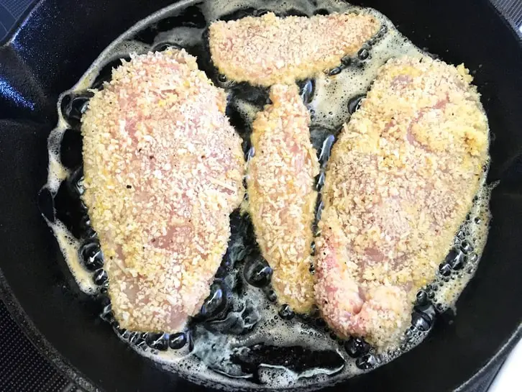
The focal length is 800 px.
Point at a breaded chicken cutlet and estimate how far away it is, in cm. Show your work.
Pixel: (397, 195)
Edge pixels: (351, 335), (440, 61)
Apparent size = sqrt((440 - 351)**2 + (335 - 61)**2) = 288 px
True size ~ 16.3 cm
Depth = focal length * true size / apparent size = 800 * 16.3 / 288 = 45.3 cm
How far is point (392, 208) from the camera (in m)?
0.445
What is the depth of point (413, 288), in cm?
44.5
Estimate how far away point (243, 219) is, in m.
0.476
